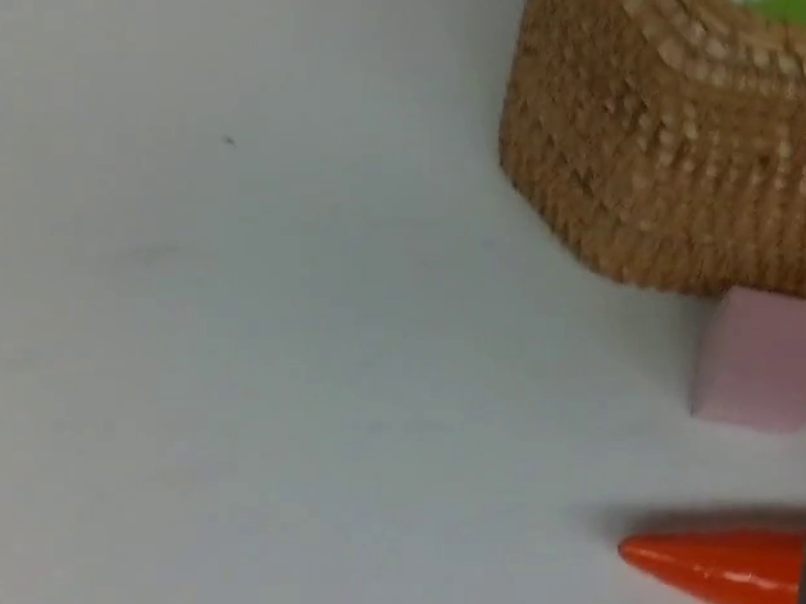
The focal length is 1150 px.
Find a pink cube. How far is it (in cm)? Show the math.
Position in the image: (761, 386)
Edges: (754, 428), (781, 296)
Span in pixels = √((781 - 754)² + (428 - 296)²) = 135 px
True span ≈ 4.2 cm
Distance from the camera = focal length · true span / span in pixels = 1150 · 4.2 / 135 = 35.8 cm
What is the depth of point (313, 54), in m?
0.419
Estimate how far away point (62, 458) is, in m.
0.335
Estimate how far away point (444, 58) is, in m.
0.428
